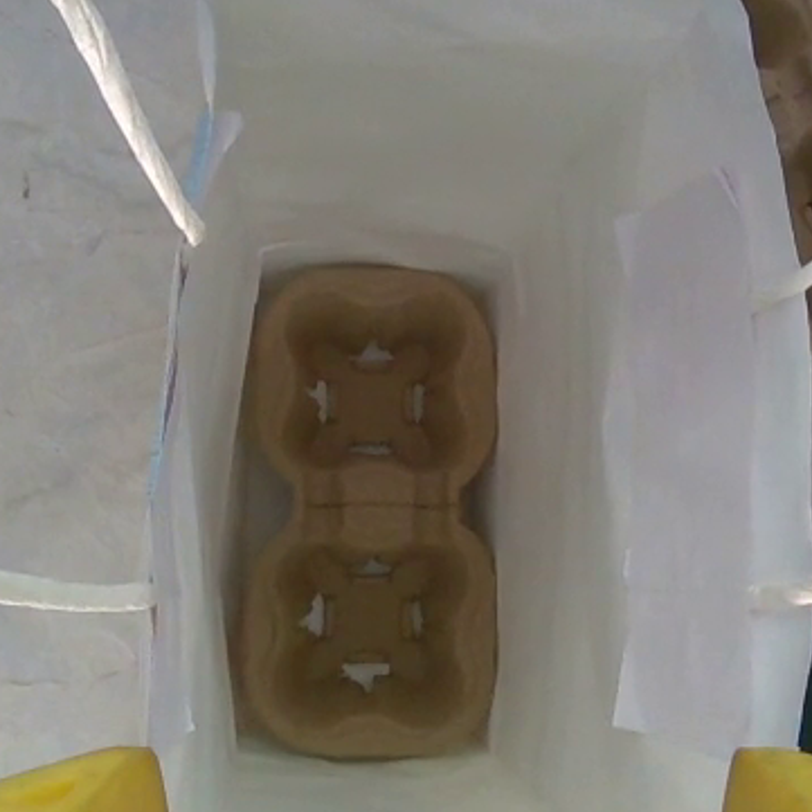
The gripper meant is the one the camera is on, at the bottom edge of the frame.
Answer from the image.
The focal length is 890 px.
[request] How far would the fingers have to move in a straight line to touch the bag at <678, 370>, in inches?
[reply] 5.8 in
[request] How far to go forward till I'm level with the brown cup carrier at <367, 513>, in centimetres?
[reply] 26.4 cm
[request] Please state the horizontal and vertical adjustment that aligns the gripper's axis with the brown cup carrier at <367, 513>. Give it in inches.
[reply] Left by 1.2 in, then down by 4.5 in
